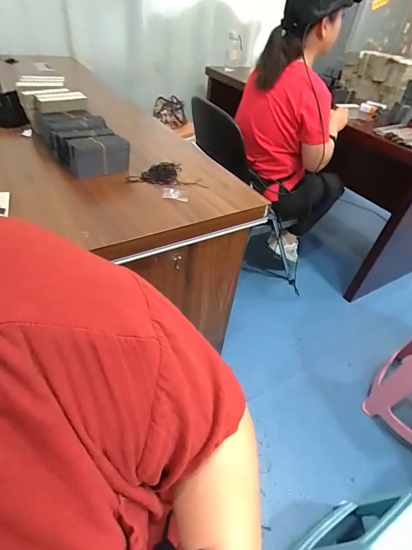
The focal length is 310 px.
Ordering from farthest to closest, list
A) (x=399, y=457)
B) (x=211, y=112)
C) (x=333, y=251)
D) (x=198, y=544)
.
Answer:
1. (x=333, y=251)
2. (x=211, y=112)
3. (x=399, y=457)
4. (x=198, y=544)

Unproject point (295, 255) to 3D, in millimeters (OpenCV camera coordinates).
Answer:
(498, -107, 1736)

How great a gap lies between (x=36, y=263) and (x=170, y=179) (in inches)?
25.93

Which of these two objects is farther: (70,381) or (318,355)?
(318,355)

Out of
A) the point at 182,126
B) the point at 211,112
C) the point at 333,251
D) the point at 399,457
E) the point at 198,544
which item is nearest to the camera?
the point at 198,544

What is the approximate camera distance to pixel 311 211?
4.895ft

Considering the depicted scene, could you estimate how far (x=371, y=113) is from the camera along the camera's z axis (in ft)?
5.29

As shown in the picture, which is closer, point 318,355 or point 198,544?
point 198,544

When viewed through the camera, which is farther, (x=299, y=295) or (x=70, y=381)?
(x=299, y=295)

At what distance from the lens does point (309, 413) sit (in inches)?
49.11

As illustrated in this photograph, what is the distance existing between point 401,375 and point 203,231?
0.97 m

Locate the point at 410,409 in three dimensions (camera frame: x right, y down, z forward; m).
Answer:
(0.863, 0.567, 1.321)

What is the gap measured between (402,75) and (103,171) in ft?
5.68

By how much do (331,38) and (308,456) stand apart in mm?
1442

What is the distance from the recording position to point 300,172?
1.25 meters

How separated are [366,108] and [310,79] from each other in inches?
31.70

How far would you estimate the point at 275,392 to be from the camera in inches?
49.82

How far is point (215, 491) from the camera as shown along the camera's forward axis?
0.27m

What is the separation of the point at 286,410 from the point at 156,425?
1.18 m

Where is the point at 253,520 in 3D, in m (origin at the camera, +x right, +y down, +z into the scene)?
(0.040, 0.210, 0.267)

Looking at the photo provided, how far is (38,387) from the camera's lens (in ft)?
0.45

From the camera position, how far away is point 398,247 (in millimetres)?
2300

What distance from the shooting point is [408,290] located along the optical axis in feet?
6.29
